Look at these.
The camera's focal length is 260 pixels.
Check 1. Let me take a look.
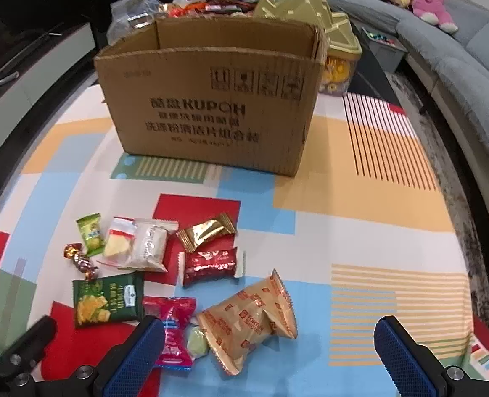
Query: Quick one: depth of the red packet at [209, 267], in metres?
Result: 0.223 m.
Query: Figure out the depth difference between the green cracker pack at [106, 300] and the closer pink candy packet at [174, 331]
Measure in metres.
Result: 0.030 m.
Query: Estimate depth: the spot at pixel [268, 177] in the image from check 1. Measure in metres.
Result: 0.306 m.
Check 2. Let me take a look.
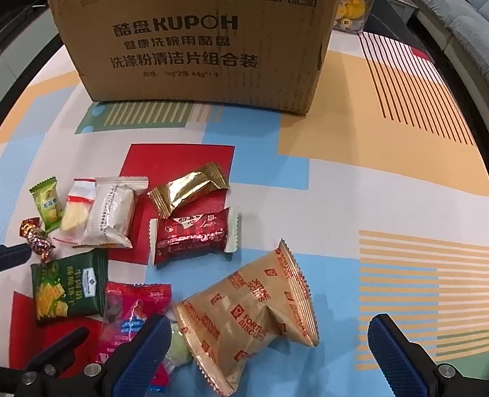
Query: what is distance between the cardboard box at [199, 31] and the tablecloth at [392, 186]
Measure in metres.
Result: 0.196 m.
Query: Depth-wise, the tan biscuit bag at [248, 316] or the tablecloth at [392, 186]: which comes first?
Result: The tan biscuit bag.
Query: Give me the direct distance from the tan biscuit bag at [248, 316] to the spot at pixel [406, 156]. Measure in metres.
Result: 0.203 m.
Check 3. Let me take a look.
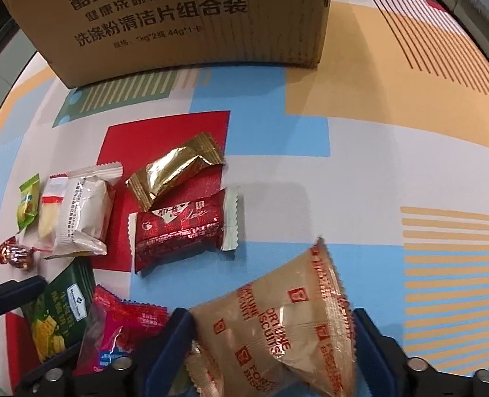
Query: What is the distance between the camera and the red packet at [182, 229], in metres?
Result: 0.116 m.
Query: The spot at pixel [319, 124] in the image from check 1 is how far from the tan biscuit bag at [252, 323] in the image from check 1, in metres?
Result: 0.304 m.
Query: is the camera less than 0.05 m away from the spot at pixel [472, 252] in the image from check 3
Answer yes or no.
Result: No.
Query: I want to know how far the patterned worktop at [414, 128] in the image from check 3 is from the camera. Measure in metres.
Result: 0.143 m.
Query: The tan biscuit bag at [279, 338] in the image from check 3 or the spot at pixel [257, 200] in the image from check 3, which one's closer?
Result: The tan biscuit bag at [279, 338] in the image from check 3.
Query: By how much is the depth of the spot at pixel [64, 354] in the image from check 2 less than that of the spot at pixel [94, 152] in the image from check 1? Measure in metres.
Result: 0.238 m.
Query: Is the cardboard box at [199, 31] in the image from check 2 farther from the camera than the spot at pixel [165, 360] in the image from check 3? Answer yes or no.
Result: Yes.
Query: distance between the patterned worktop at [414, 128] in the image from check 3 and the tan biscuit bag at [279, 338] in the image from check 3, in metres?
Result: 0.155 m.
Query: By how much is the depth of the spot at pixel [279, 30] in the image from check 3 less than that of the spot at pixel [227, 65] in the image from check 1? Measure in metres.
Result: 0.064 m.
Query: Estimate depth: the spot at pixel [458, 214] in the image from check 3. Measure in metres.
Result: 0.118 m.
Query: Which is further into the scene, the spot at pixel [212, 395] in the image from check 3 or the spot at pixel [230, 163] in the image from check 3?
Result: The spot at pixel [230, 163] in the image from check 3.
